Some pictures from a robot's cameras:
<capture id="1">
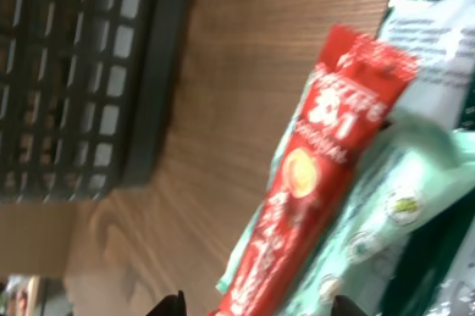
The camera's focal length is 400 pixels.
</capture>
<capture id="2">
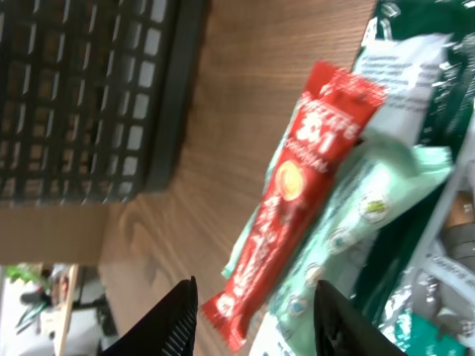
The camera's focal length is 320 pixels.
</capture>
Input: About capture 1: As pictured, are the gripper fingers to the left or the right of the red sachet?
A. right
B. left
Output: B
